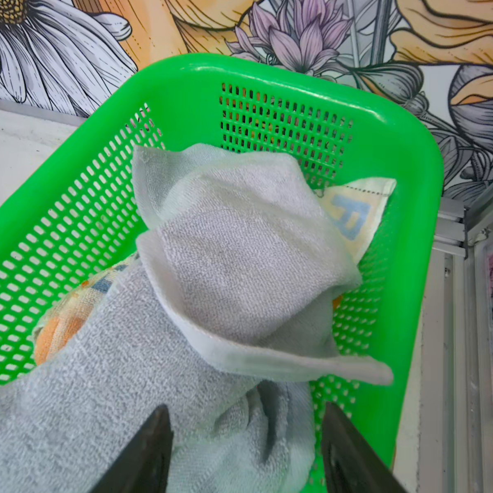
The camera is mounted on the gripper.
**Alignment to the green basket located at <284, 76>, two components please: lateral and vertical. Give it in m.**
right 0.037 m, then up 0.114 m

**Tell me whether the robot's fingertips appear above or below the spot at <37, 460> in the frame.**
above

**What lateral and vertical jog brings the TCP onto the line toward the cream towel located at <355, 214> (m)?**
right 0.100 m, then up 0.012 m

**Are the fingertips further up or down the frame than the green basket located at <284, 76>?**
down

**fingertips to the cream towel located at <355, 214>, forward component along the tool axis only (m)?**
about 0.175 m

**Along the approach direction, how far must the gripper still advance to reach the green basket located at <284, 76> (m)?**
about 0.221 m

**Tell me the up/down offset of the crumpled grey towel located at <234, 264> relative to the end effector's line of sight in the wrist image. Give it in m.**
up 0.015 m

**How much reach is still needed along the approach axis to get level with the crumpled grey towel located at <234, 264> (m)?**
about 0.078 m

